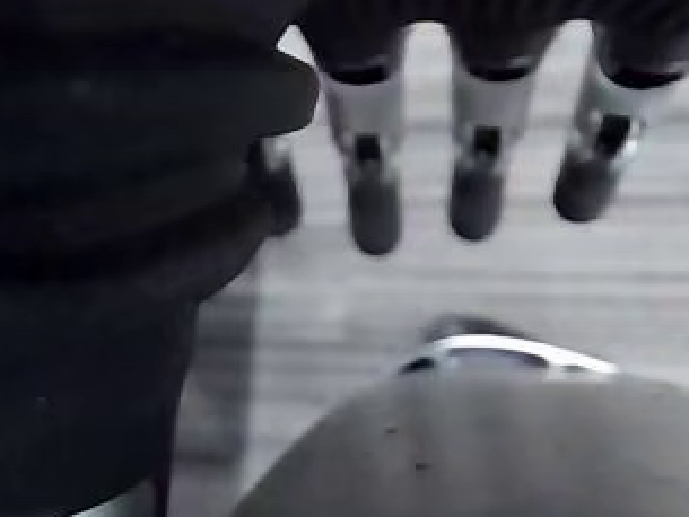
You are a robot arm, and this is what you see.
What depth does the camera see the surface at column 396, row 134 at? 15.2 centimetres
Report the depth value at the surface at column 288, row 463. 13.1 centimetres
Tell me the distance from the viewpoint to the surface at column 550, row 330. 56.6 centimetres
